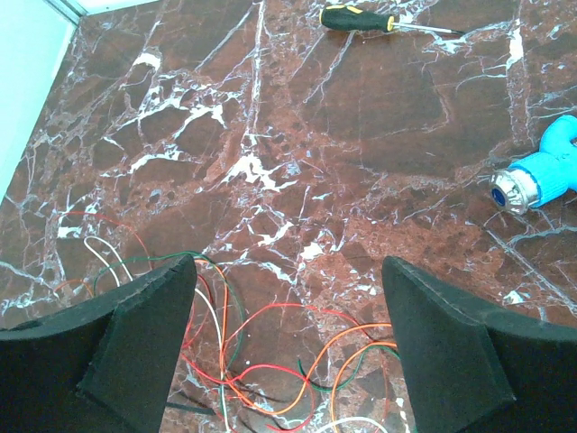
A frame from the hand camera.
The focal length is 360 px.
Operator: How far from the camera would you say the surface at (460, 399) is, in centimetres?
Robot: 8.4 cm.
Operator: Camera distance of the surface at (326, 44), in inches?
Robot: 16.1 in.
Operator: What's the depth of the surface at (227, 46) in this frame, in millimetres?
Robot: 477 mm.
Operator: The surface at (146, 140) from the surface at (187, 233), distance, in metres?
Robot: 0.168 m.
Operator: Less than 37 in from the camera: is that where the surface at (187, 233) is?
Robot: Yes.
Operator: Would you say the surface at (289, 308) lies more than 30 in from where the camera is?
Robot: No.
